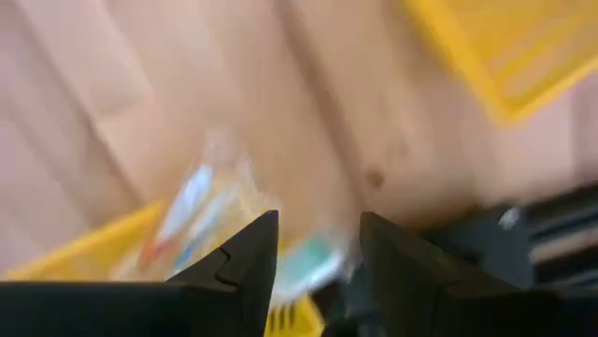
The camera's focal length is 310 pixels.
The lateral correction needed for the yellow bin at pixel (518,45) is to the right.
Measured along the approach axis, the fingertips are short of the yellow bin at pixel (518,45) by 8.0 centimetres.
